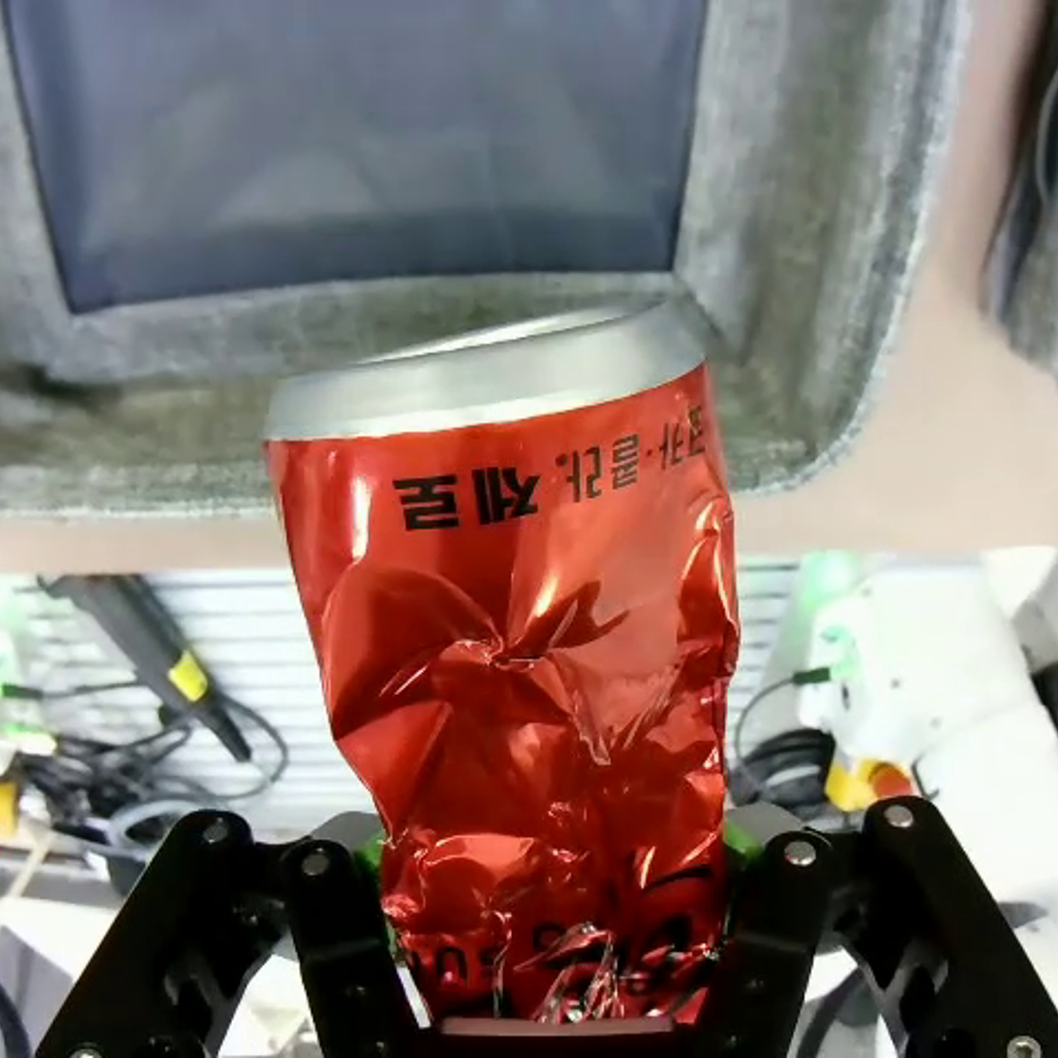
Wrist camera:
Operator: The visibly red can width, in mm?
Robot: About 52mm
